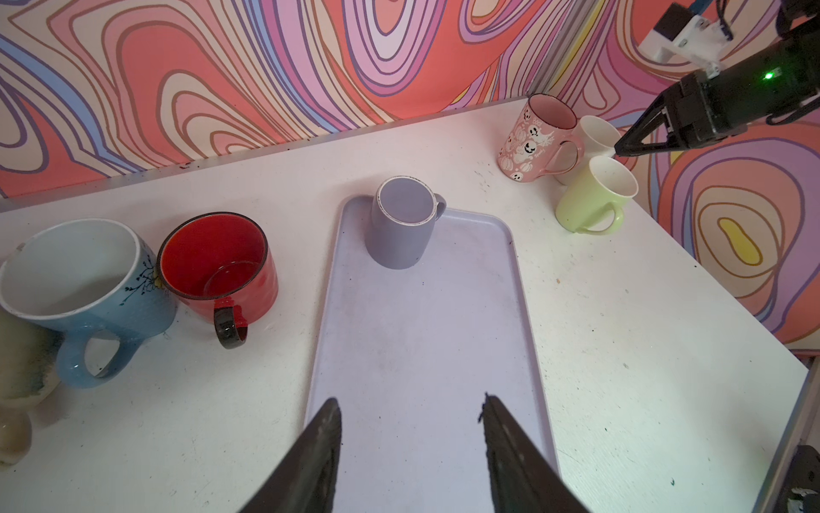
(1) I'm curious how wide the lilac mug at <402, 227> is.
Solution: Close to 7.8 cm.
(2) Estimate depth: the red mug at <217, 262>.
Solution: Roughly 32.4 cm from the viewpoint.
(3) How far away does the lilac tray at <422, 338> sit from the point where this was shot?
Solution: About 35.4 cm from the camera.
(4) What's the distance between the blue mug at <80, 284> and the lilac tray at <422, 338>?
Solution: Around 33.4 cm, point to point.
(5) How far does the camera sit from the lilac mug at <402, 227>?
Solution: Depth: 32.8 cm.
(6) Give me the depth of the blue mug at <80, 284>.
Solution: Roughly 25.8 cm from the viewpoint.
